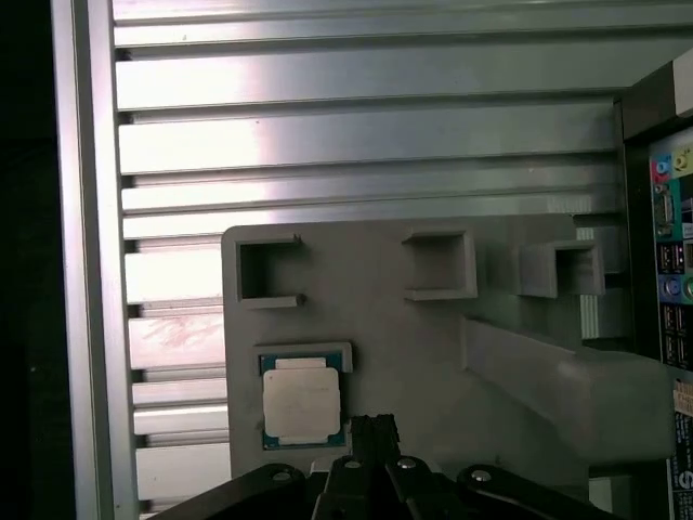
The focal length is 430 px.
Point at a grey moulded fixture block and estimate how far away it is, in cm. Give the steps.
Position in the image: (566, 265)
Endpoints: (516, 272), (602, 266)
Size in the image = √((602 − 516)² + (272 − 266)²) = 86 px
Actual size ≈ 4.5 cm
Depth = focal length × actual size / size in the image = 430 × 4.5 / 86 = 22.5 cm
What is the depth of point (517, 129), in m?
0.270
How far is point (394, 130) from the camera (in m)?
0.267
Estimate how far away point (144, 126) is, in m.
0.263
